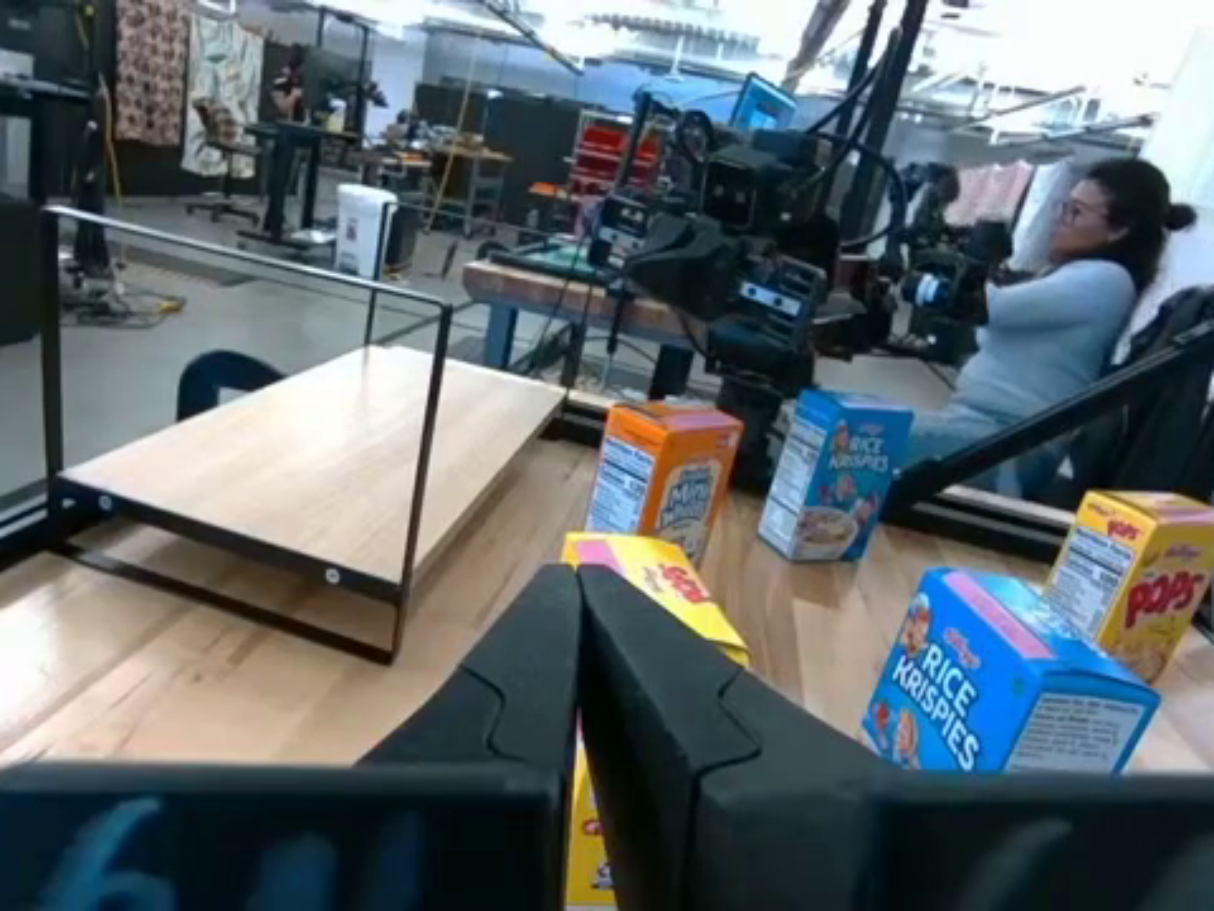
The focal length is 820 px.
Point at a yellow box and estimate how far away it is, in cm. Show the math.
Location: (1141, 555)
Edges: (1068, 542), (1196, 603)
Apparent size = √((1196 - 1068)² + (603 - 542)²) = 142 px
Actual size ≈ 8.0 cm
Distance from the camera = focal length · actual size / apparent size = 820 · 8.0 / 142 = 46.2 cm
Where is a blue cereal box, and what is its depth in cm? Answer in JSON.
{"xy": [1005, 697], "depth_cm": 26.3}
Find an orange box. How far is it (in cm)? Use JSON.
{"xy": [668, 441], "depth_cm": 44.7}
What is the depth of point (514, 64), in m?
3.746
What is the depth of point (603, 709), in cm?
8.5
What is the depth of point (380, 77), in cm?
392.1
